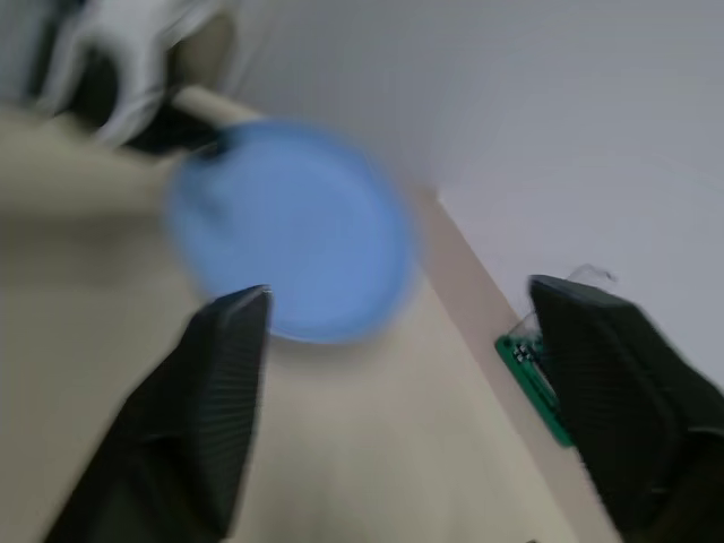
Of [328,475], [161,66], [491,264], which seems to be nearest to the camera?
[161,66]

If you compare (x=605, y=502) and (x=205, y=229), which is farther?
(x=205, y=229)

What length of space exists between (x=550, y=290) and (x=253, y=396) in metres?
0.064

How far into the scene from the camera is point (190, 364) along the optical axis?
0.221ft

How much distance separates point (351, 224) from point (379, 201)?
1.43 inches

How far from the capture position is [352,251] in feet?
1.230

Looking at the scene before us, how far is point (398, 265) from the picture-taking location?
381mm

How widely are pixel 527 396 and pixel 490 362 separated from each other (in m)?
0.060

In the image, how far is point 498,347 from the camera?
575 millimetres

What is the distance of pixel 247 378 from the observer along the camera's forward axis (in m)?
0.083

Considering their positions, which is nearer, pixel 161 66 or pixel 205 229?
pixel 161 66

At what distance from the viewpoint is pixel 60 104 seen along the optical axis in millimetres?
200

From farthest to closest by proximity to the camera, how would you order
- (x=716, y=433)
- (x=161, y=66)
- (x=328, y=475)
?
(x=328, y=475)
(x=161, y=66)
(x=716, y=433)

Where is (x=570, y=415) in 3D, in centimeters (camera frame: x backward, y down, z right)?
(-8.2, 2.7, 4.0)

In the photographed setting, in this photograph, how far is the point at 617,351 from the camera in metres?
0.068

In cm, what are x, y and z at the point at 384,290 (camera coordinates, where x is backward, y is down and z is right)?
(-36.9, 1.6, 2.4)

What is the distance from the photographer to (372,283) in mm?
369

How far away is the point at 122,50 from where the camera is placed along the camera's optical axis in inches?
7.84

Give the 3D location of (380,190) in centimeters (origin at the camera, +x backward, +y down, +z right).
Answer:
(-40.4, -7.3, 2.3)

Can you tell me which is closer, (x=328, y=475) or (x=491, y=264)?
(x=328, y=475)

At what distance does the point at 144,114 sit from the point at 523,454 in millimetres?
435

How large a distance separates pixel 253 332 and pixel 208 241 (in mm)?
256
